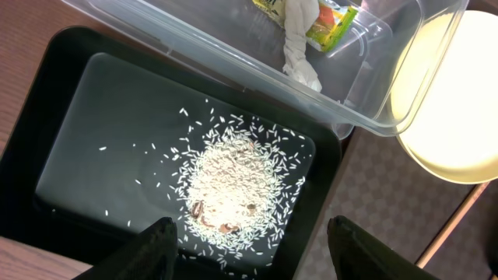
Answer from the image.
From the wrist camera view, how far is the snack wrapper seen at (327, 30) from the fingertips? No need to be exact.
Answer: About 0.23 metres.
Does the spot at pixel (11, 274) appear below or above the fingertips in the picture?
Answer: Below.
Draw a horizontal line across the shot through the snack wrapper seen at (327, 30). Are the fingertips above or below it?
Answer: Below.
